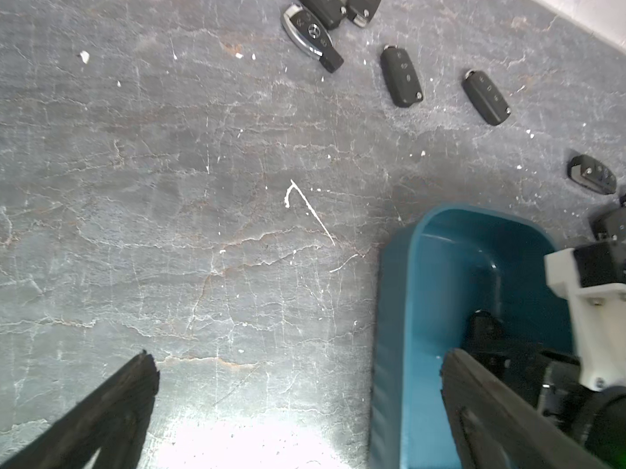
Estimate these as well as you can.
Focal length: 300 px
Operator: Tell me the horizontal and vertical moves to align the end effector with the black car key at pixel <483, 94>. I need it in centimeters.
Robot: right 21.7 centimeters and up 4.0 centimeters
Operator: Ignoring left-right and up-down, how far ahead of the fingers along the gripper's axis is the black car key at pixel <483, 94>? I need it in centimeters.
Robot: 30.4 centimeters
